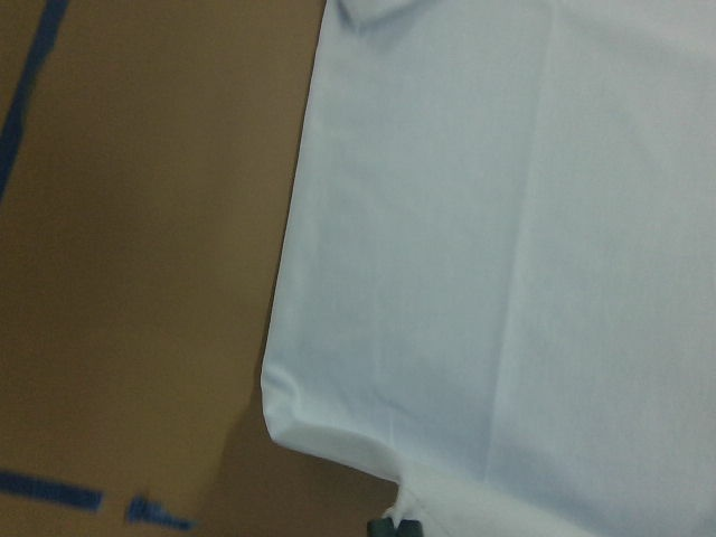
Q: Tell me how far into the scene the spot at pixel (427, 44) sits, measured from the camera.
A: Maybe 302 mm.
Q: For the log: distance between the spot at pixel (161, 209) and the spot at pixel (418, 324)?
A: The distance is about 153 mm.
Q: Between the spot at pixel (48, 480) and the spot at pixel (509, 385), what's closest to the camera?
A: Going with the spot at pixel (48, 480).
Q: Measure the straight-line distance from the spot at pixel (509, 385) to the spot at pixel (480, 301).
A: Around 53 mm.
